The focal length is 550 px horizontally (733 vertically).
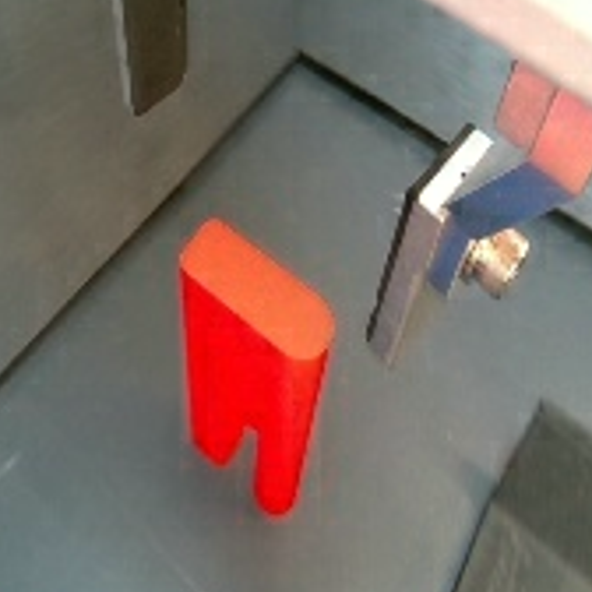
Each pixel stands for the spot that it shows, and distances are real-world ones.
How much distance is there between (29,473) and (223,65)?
21.3cm

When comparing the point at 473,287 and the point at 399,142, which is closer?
the point at 473,287

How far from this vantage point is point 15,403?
0.254 metres

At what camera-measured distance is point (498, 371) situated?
0.295 metres

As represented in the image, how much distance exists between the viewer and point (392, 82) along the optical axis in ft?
1.203

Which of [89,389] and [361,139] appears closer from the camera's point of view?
[89,389]

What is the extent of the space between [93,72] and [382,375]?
0.193 metres

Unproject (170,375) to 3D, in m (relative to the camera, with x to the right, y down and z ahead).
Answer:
(-0.063, 0.030, 0.272)

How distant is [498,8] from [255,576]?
203mm

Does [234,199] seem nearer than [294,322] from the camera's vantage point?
No

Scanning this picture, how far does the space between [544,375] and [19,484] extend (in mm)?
261

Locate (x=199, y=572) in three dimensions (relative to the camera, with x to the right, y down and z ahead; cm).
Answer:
(-4.1, 8.8, 23.0)

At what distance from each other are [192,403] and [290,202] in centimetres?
13.4

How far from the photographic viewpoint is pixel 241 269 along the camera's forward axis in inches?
7.03

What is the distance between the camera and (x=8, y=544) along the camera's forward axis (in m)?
0.224

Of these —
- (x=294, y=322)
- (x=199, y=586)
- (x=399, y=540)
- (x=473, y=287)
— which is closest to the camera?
(x=294, y=322)

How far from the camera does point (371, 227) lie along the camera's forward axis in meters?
0.332

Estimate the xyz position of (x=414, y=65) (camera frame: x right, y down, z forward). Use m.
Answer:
(0.074, -0.110, 0.362)

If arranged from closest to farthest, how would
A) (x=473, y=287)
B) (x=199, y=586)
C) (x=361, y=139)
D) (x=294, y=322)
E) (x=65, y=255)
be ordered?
(x=294, y=322) < (x=199, y=586) < (x=65, y=255) < (x=473, y=287) < (x=361, y=139)

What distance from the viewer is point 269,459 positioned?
21.2 cm

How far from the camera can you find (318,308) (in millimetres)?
175

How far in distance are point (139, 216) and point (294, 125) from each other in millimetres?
118

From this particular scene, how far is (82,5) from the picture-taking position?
28.0 centimetres
